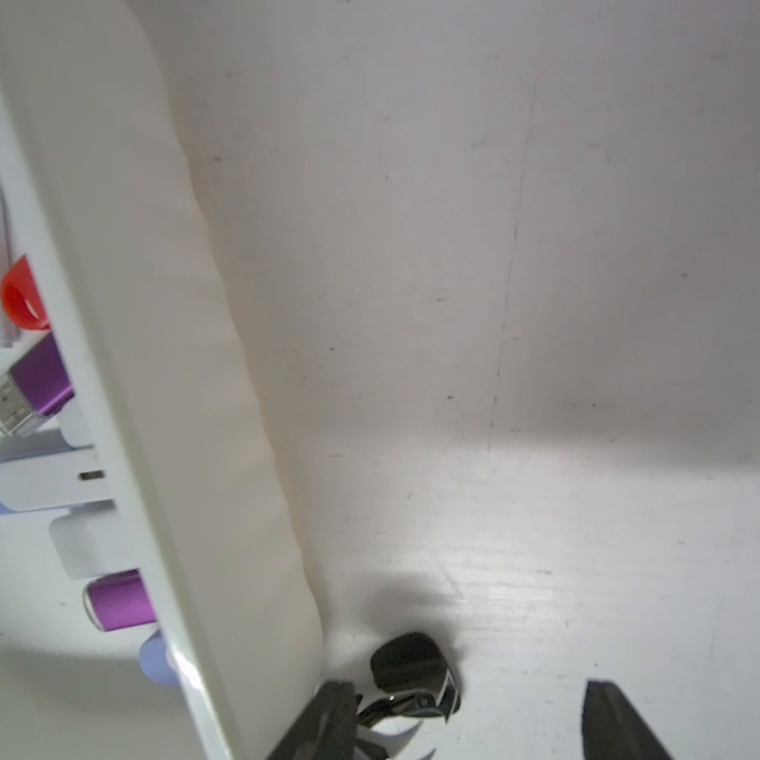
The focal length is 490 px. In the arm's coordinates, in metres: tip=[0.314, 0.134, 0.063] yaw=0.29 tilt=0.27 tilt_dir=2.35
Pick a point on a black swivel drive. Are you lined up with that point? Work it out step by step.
Black swivel drive: pixel (413, 671)
Where the gripper would land: (479, 566)
Gap right in the picture ≈ -0.020 m
Gap up in the picture ≈ -0.034 m
Picture right, in the arm's axes = (cos(yaw), sin(yaw)) = (cos(0.29), sin(0.29)) = (0.958, 0.286)
Picture up, in the arm's axes = (-sin(yaw), cos(yaw)) = (-0.286, 0.958)
Move = gap right × picture right + gap up × picture up = -0.020 × (0.958, 0.286) + (-0.034) × (-0.286, 0.958) = (-0.009, -0.038) m
Goal = tip + move = (0.314, 0.134) + (-0.009, -0.038) = (0.305, 0.096) m
Length of the move = √((-0.009)² + (-0.038)²) = 0.039 m
Lined up (within 0.02 m)? 0.039 ≥ 0.02, so no
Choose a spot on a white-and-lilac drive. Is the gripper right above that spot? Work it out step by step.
White-and-lilac drive: pixel (37, 483)
Where the gripper would land: (479, 566)
Gap right in the picture ≈ -0.140 m
Gap up in the picture ≈ 0.021 m
Picture right, in the arm's axes = (cos(yaw), sin(yaw)) = (cos(0.29), sin(0.29)) = (0.958, 0.286)
Picture up, in the arm's axes = (-sin(yaw), cos(yaw)) = (-0.286, 0.958)
Move = gap right × picture right + gap up × picture up = -0.140 × (0.958, 0.286) + 0.021 × (-0.286, 0.958) = (-0.140, -0.020) m
Goal = tip + move = (0.314, 0.134) + (-0.140, -0.020) = (0.174, 0.114) m
Length of the move = √((-0.140)² + (-0.020)²) = 0.141 m
Lined up (within 0.02 m)? 0.141 ≥ 0.02, so no
